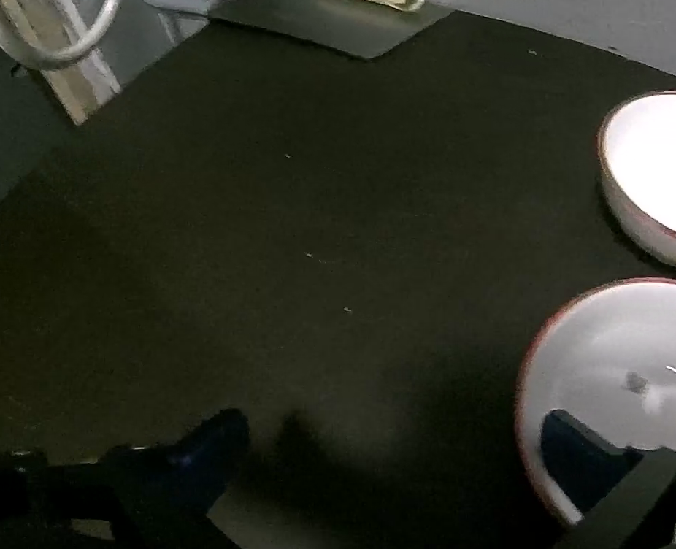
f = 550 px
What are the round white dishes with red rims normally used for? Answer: Holding or serving food
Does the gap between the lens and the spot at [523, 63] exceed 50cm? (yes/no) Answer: no
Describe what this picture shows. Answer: A dark tabletop with two white, red-rimmed bowls at the right, a flat grey sheet at the far edge, and dark gripper fingers at the bottom.
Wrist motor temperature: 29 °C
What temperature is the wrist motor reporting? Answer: 29 °C
